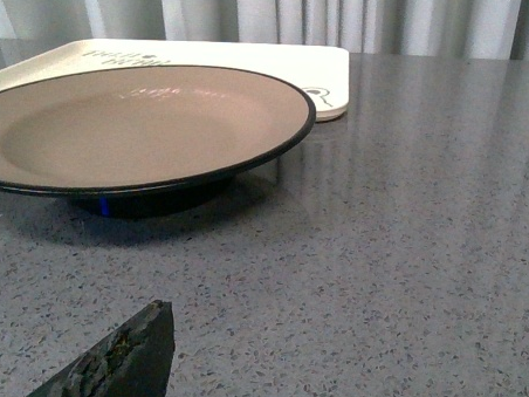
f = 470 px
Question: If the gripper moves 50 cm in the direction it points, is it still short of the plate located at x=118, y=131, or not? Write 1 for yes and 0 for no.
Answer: 0

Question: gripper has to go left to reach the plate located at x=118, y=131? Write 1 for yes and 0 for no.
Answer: 1

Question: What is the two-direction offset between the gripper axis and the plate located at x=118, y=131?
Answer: left: 14.7 cm / down: 4.6 cm

